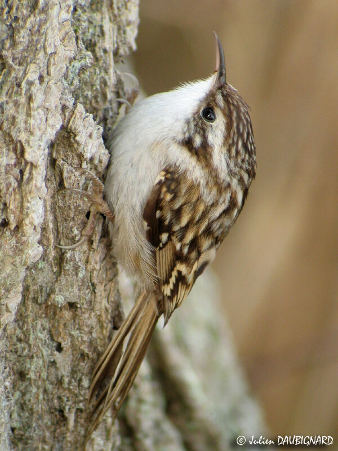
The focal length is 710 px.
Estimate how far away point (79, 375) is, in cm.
19.8
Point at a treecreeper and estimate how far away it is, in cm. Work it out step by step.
Pixel: (170, 208)
Opposite edges: (89, 433), (216, 36)
Span in the image = sqrt((216 - 89)**2 + (433 - 36)**2) = 417 px
Physical span ~ 11.8 cm
Distance = focal length * physical span / span in the image = 710 * 11.8 / 417 = 20.1 cm
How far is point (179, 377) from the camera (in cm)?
26.1
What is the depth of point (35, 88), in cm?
16.9
